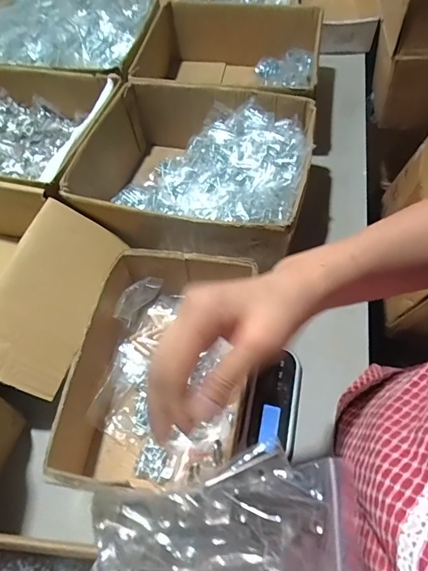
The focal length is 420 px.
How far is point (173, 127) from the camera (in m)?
0.591
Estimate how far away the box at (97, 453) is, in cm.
46.3
